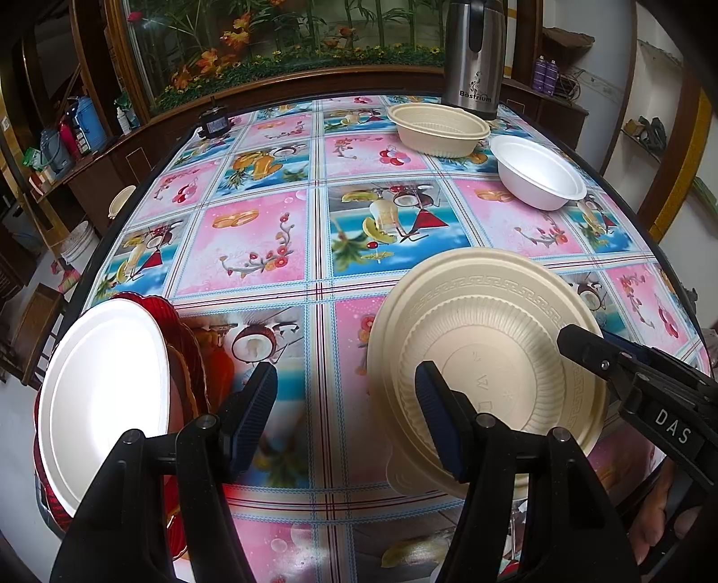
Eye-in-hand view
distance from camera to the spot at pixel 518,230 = 23.2 cm
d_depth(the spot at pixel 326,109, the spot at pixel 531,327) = 30.8 cm
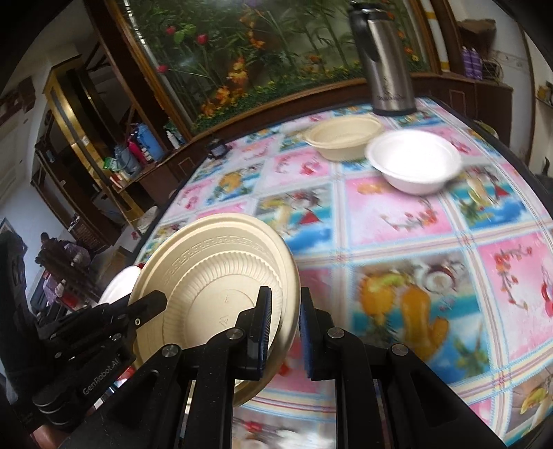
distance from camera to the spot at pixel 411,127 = 34.5 cm
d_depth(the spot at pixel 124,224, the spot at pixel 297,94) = 222.2 cm
